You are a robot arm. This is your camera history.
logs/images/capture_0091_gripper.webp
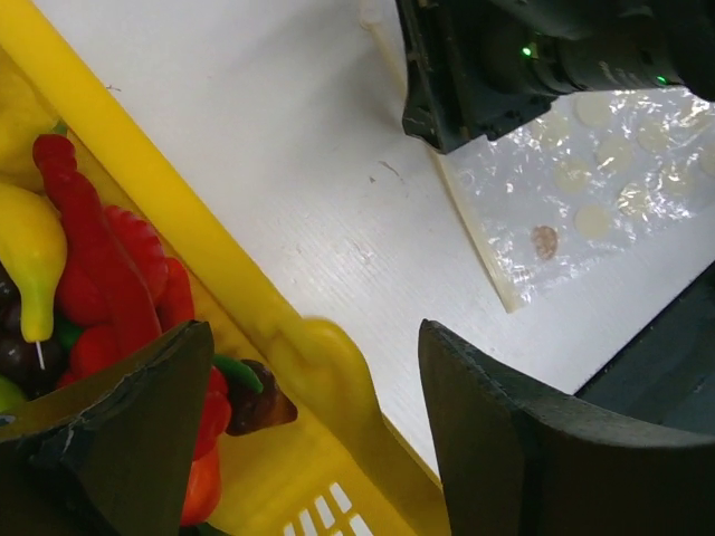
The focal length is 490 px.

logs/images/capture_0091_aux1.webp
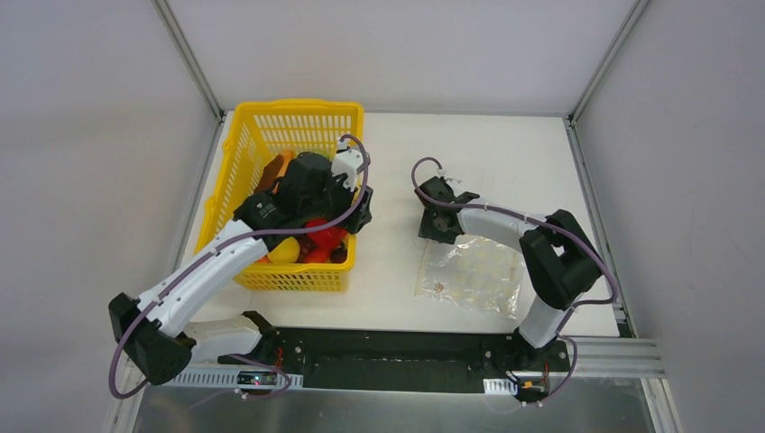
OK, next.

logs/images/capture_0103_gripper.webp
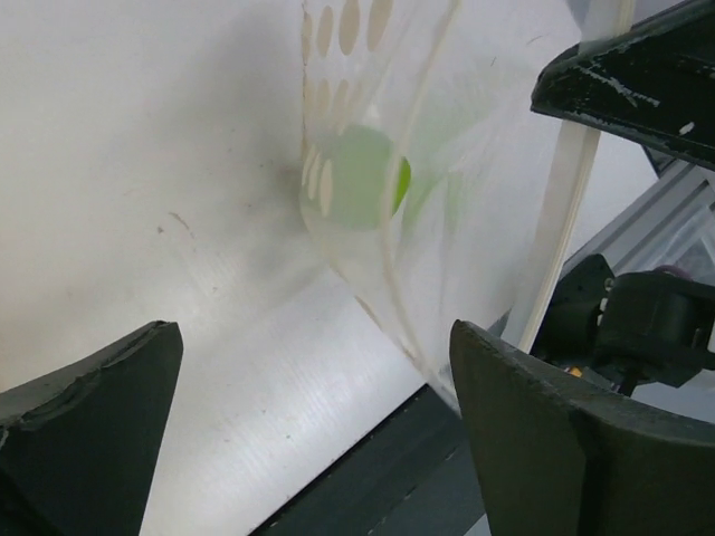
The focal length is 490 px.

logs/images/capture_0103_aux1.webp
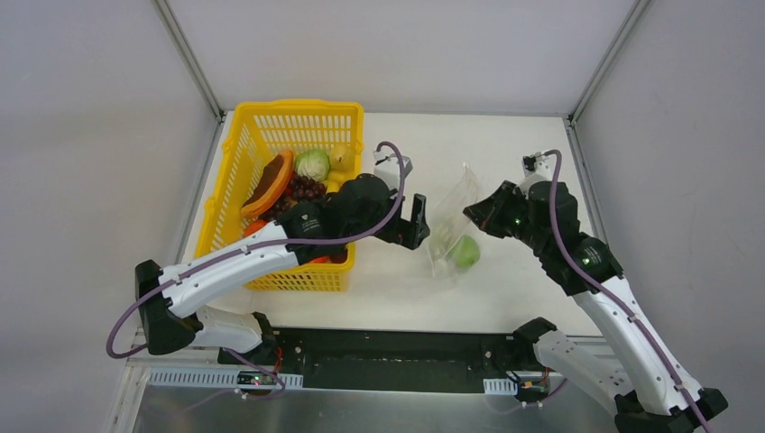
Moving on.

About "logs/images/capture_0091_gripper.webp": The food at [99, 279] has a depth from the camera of 23.1 cm.
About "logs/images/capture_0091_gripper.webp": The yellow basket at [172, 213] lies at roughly 12.3 cm from the camera.
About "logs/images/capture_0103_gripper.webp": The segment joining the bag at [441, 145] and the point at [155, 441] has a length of 39.4 cm.
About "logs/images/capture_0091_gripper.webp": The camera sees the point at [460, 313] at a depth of 38.1 cm.
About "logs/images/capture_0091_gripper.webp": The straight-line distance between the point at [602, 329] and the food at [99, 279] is 37.1 cm.
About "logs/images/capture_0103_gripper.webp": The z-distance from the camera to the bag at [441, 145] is 45.8 cm.
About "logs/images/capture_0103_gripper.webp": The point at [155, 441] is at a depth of 12.2 cm.
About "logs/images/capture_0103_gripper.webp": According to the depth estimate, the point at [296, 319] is 39.0 cm from the camera.
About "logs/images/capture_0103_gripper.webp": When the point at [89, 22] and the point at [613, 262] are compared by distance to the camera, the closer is the point at [89, 22].
